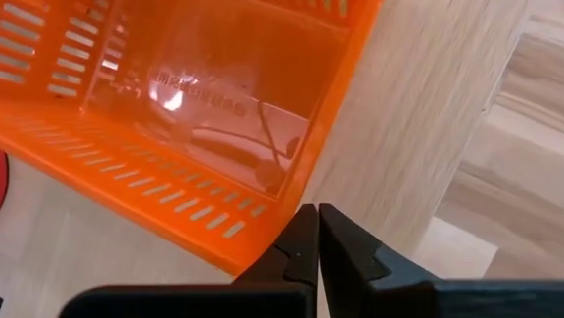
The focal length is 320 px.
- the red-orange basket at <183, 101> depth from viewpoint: 0.175 m
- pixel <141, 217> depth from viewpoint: 0.117 m
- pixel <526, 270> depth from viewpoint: 0.258 m
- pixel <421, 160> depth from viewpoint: 0.143 m
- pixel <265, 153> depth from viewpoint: 0.163 m
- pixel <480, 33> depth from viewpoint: 0.137 m
